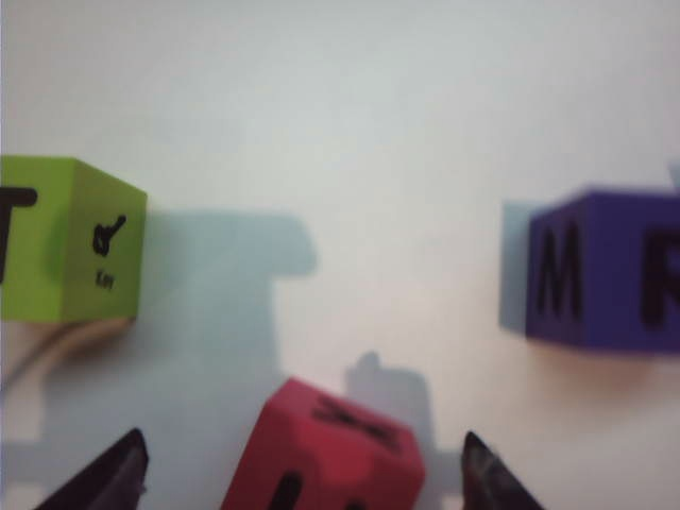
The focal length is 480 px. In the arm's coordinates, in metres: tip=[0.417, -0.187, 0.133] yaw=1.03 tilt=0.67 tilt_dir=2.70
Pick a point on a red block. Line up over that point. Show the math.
Red block: at (322, 452)
Spot straight below the gripper: (333, 405)
Offset right in the image ≈ -0.001 m
Offset up in the image ≈ -0.011 m
Image right, in the arm's axes = (cos(yaw), sin(yaw)) = (cos(1.03), sin(1.03)) = (0.515, 0.857)
Image up, in the arm's axes = (-sin(yaw), cos(yaw)) = (-0.857, 0.515)
Move = offset right × image right + offset up × image up = -0.001 × (0.515, 0.857) + (-0.011) × (-0.857, 0.515) = (0.009, -0.007) m
Target = tip + move = (0.417, -0.187) + (0.009, -0.007) = (0.426, -0.194) m
Distance to move = √(0.009² + (-0.007)²) = 0.011 m
Lined up to begin with (within 0.02 m)? 0.011 < 0.02, so yes
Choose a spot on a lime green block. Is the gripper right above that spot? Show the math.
Lime green block: at (74, 243)
Spot straight below the gripper: (333, 405)
Offset right in the image ≈ -0.080 m
Offset up in the image ≈ 0.048 m
Image right, in the arm's axes = (cos(yaw), sin(yaw)) = (cos(1.03), sin(1.03)) = (0.515, 0.857)
Image up, in the arm's axes = (-sin(yaw), cos(yaw)) = (-0.857, 0.515)
Move = offset right × image right + offset up × image up = -0.080 × (0.515, 0.857) + 0.048 × (-0.857, 0.515) = (-0.082, -0.044) m
Target = tip + move = (0.417, -0.187) + (-0.082, -0.044) = (0.335, -0.231) m
Distance to move = √((-0.082)² + (-0.044)²) = 0.093 m
Lined up (within 0.02 m)? 0.093 ≥ 0.02, so no
